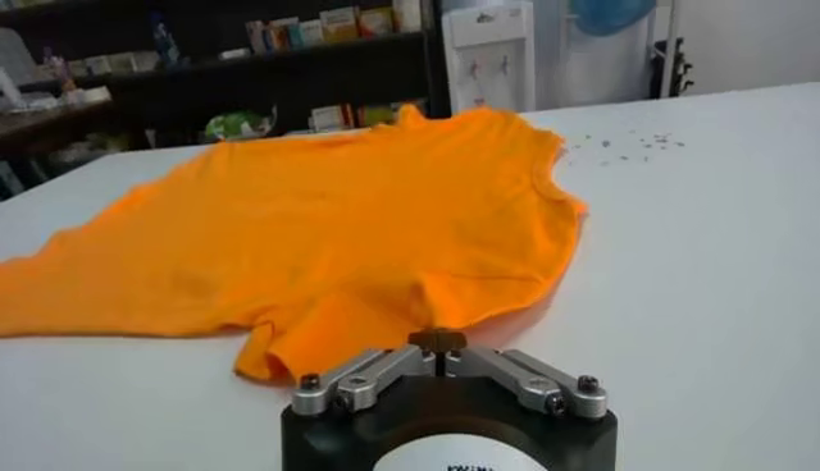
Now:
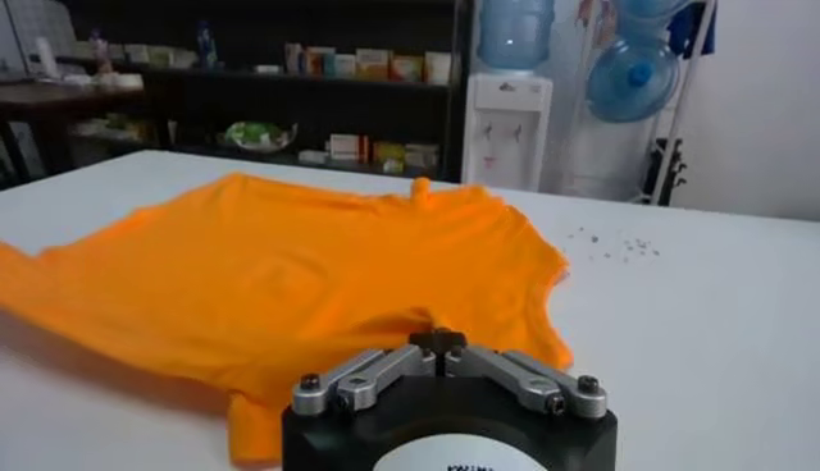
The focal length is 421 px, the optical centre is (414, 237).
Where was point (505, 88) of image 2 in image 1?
[483, 20]
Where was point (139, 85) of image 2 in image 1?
[106, 97]
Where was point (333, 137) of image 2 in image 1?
[315, 112]
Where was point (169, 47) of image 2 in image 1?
[129, 53]
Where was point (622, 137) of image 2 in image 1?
[616, 50]
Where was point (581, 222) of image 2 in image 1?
[586, 130]
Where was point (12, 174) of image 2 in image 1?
hidden
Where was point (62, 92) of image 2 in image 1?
[29, 119]
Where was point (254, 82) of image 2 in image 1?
[222, 70]
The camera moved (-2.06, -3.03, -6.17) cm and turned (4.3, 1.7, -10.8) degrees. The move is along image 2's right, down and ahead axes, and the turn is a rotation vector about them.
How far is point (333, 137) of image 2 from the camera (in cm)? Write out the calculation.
In image 1: (315, 112)
Lens distortion: small
Corrected for the turn = (315, 112) rotated by (-4.3, -1.7, 10.8) degrees = (326, 128)
Disparity in y = 128 - 137 = -9 px, too small to triangulate
Estimated depth: about 198.8 cm
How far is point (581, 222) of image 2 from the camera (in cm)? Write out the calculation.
In image 1: (586, 130)
Lens distortion: small
Corrected for the turn = (586, 130) rotated by (-4.3, -1.7, 10.8) degrees = (583, 196)
Disparity in y = 196 - 222 = -26 px
Pixels from centre = 196 - 237 = -41 px
Depth = (focal length * move down - pixels from centre * move ahead) / disparity = (421 * (-3.03) - (-41) * (-6.17)) / (-26) = (-1275.63 - 252.97) / (-26) = -1528.6 / (-26) = 58.8 cm
